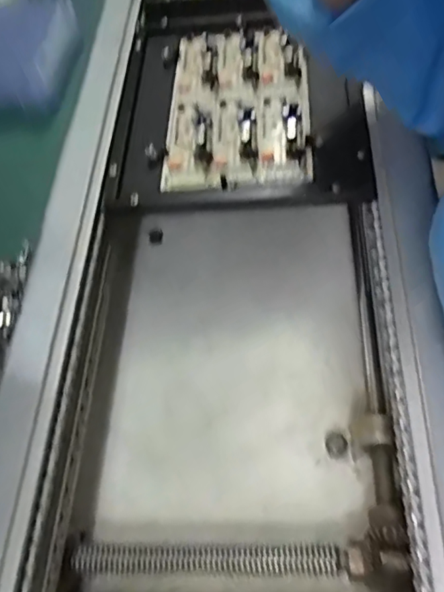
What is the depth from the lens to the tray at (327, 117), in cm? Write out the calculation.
Edge pixels: (111, 143), (370, 143)
True size parallel to the image plane ≈ 26.1 cm
Size in pixels = 370 − 111 = 259 px
Focal length ≈ 540 px
Depth = focal length × true size ÷ size in pixels = 540 × 26.1 ÷ 259 = 54.4 cm
